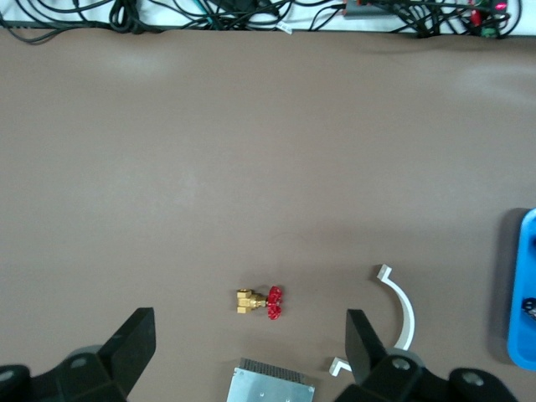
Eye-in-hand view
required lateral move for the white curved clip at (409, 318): right
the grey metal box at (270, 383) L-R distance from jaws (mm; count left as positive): -9
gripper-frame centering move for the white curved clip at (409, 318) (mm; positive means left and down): -233, 153
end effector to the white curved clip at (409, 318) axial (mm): 346
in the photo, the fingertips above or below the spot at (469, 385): above
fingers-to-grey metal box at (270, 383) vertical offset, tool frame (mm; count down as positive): 247
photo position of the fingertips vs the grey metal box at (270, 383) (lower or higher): higher
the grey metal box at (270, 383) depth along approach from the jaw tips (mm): 322
